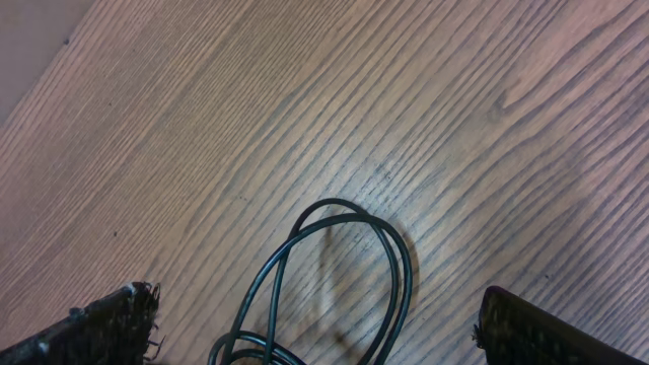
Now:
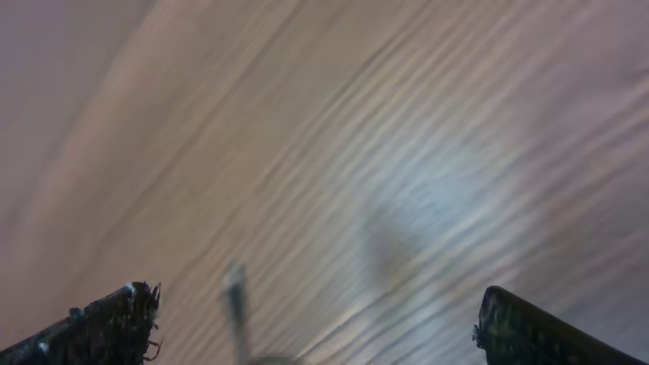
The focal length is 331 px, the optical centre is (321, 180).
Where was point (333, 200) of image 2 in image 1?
[258, 235]
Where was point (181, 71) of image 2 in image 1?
[98, 113]
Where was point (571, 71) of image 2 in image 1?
[454, 107]
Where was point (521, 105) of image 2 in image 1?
[418, 138]
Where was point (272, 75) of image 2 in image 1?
[193, 115]
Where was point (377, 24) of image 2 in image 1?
[291, 67]
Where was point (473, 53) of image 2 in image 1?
[375, 92]
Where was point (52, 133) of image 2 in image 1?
out of view
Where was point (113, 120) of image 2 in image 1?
[20, 165]
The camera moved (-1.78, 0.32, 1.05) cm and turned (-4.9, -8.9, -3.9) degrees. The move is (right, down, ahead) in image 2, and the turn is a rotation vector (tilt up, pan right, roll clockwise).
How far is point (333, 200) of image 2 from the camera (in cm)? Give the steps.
In image 1: (258, 235)
Lens distortion: small
Corrected for the turn = (258, 235) rotated by (4.9, 8.9, 3.9) degrees = (308, 203)
Parallax in x = 308 - 333 = -25 px
Pixels from centre = 308 - 321 = -13 px
Depth = (focal length * move right - pixels from centre * move ahead) / parallax = (331 * (-1.78) - (-13) * 1.05) / (-25) = (-589.18 - (-13.65)) / (-25) = -575.53 / (-25) = 23.0 cm
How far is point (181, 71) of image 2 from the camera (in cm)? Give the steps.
In image 1: (98, 113)
Lens distortion: small
Corrected for the turn = (98, 113) rotated by (4.9, 8.9, 3.9) degrees = (168, 77)
Parallax in x = 168 - 181 = -13 px
Pixels from centre = 168 - 321 = -153 px
Depth = (focal length * move right - pixels from centre * move ahead) / parallax = (331 * (-1.78) - (-153) * 1.05) / (-13) = (-589.18 - (-160.65)) / (-13) = -428.53 / (-13) = 33.0 cm
